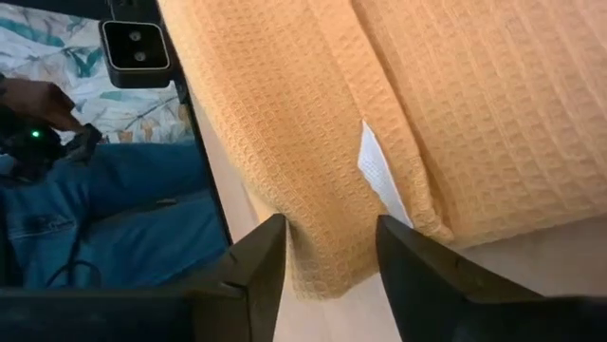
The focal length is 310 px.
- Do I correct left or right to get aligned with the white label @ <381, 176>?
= right
